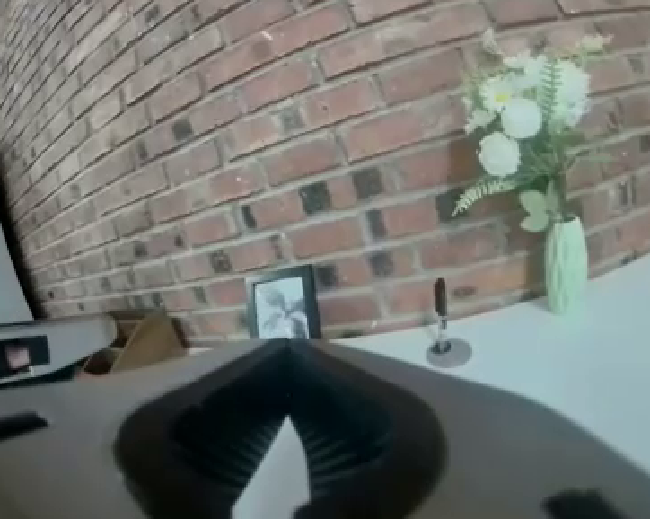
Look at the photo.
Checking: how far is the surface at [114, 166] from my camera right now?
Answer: 41.4 cm.
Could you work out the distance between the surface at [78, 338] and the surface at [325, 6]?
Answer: 44.9 cm.
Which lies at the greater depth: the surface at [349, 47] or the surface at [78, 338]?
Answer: The surface at [349, 47].
